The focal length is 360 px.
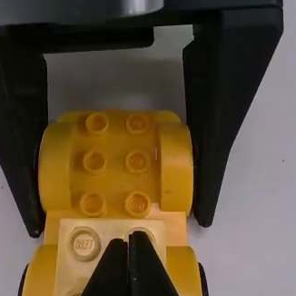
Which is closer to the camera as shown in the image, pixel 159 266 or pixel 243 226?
pixel 159 266

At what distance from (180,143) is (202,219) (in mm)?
34

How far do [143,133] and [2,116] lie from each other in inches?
2.04

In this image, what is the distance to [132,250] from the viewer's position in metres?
0.08

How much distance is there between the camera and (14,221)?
0.482 feet

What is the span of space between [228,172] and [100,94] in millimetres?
71

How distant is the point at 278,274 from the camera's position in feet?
0.47

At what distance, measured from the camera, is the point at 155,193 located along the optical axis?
132 millimetres

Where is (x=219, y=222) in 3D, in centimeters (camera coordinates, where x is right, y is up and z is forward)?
(2.9, -3.1, 15.0)

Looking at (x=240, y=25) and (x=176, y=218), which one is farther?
(x=176, y=218)

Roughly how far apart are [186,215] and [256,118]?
0.214 feet

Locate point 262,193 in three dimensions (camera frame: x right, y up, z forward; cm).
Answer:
(4.9, -1.9, 15.6)

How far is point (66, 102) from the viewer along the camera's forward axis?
0.558ft

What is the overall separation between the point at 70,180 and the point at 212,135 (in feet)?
0.17

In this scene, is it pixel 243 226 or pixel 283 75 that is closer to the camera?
pixel 243 226

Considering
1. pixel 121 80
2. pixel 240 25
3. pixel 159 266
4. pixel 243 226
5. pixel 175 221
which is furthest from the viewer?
pixel 121 80

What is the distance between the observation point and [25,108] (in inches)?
4.90

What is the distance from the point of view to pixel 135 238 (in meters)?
0.09

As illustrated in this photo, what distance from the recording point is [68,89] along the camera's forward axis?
17.3 centimetres

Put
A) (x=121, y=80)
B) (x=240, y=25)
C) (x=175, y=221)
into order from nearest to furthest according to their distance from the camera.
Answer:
(x=240, y=25) → (x=175, y=221) → (x=121, y=80)

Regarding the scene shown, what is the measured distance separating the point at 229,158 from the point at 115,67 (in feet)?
0.24

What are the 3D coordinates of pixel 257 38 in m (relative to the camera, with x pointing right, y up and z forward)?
(0.031, 0.031, 0.102)

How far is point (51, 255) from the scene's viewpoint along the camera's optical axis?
114mm
